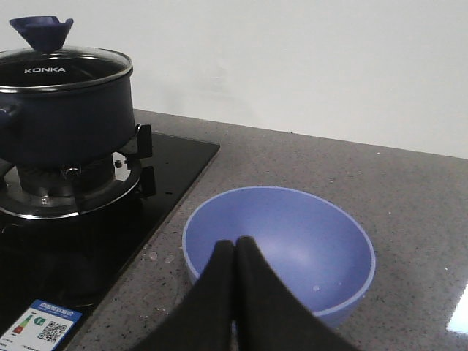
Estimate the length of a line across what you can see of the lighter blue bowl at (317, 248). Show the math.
True size ≈ 14.5 cm
Edge pixels: (190, 217), (372, 277)
Size in the image = √((372 - 190)² + (277 - 217)²) = 192 px
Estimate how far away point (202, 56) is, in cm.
63.6
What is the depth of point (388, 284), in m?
0.343
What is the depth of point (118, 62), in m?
0.423
